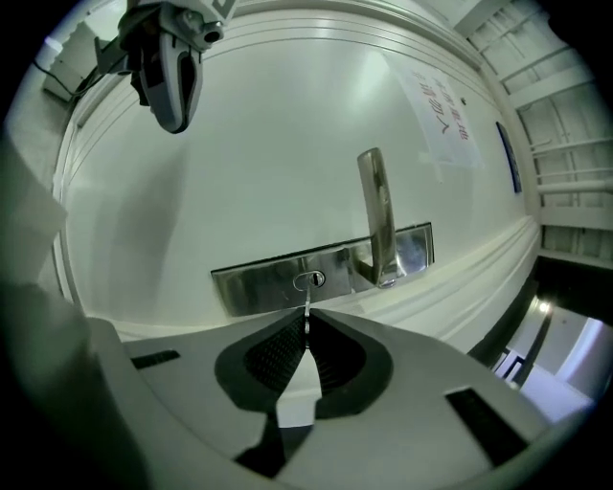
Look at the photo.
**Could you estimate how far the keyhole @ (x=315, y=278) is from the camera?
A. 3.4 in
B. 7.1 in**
B

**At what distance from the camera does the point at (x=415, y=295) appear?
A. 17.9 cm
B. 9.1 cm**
A

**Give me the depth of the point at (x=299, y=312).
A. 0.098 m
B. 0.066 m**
A

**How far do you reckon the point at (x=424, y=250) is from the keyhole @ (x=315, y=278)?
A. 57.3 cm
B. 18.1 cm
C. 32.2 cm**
B

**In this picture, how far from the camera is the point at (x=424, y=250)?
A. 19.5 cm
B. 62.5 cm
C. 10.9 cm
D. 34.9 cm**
A

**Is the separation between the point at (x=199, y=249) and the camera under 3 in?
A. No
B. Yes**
A

